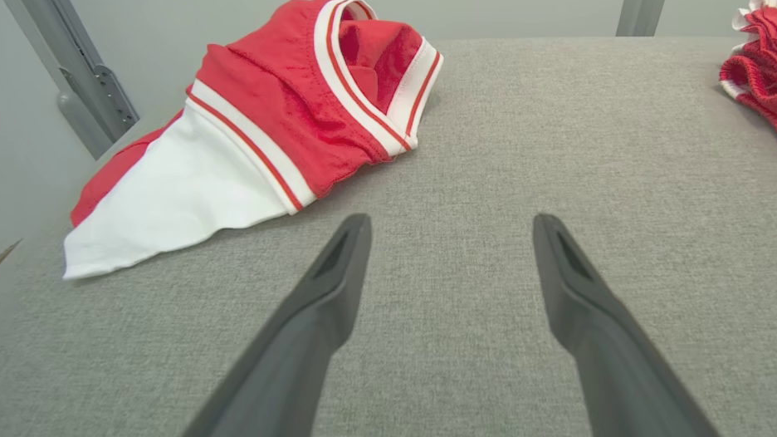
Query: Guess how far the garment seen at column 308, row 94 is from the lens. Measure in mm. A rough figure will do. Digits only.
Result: 241
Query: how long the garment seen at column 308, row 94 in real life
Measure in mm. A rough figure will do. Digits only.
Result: 240
